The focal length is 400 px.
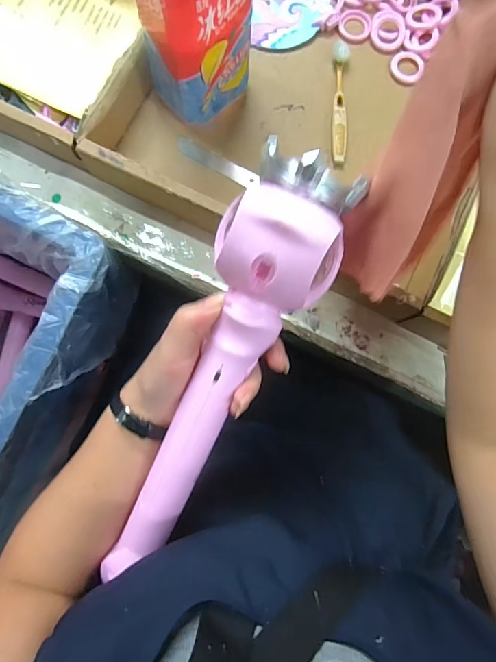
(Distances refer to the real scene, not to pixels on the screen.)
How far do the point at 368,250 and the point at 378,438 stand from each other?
10.64 inches

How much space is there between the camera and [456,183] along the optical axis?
29.4 cm

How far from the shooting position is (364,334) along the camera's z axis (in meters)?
0.405

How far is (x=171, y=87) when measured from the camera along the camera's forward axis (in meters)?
0.375

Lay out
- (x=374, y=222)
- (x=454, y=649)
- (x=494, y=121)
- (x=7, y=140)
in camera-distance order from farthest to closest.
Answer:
1. (x=7, y=140)
2. (x=374, y=222)
3. (x=494, y=121)
4. (x=454, y=649)

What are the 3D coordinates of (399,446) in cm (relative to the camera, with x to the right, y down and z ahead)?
(18.5, 14.1, 49.1)

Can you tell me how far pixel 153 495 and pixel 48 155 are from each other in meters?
0.350

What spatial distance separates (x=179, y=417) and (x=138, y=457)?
0.164 ft

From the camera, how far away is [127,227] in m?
0.409

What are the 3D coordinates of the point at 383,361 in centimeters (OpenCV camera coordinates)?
(13.7, 3.1, 40.2)

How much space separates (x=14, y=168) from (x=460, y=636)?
526 mm

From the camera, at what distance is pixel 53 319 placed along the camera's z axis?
0.366 metres

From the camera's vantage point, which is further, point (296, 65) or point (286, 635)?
point (296, 65)

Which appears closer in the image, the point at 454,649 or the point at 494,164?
the point at 454,649

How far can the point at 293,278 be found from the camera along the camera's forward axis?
0.246 metres

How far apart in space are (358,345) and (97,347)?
10.86 inches

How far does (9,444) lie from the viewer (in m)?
0.362

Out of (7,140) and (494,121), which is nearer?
(494,121)

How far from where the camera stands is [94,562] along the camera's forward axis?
325mm

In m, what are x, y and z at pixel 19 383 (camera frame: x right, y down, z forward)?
(-0.205, 0.047, 0.360)

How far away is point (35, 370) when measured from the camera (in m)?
0.364

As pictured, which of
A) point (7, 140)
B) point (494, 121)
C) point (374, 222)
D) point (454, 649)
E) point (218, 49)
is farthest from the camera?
point (7, 140)

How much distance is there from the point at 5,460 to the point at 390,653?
33.6 centimetres
